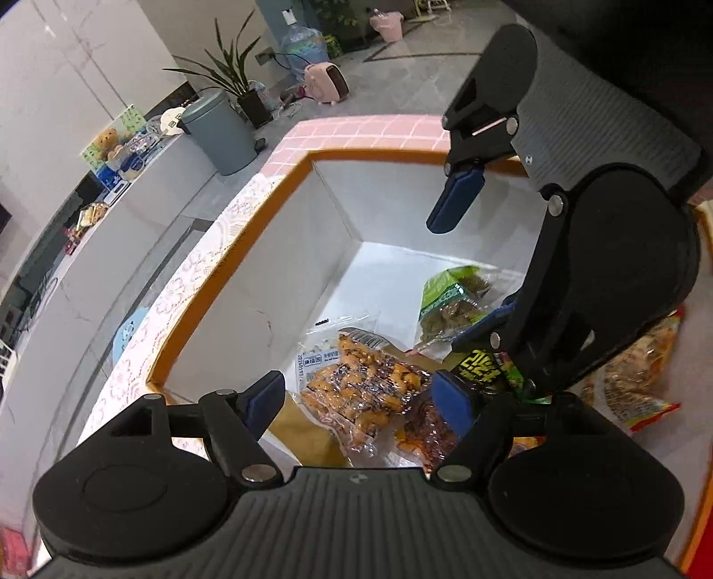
the box seen at (252, 297) observed depth (cm) = 23.6
camera range to the plant seen at (241, 79) (cm) = 147.9
measured depth of the grey bin seen at (218, 129) (cm) = 125.5
viewer distance to the spot at pixel (87, 388) (cm) = 105.2
estimated 3D distance, the plant seen at (241, 79) to the grey bin seen at (218, 129) (cm) = 50.7
lens-to-spot at pixel (482, 98) distance (cm) = 11.7
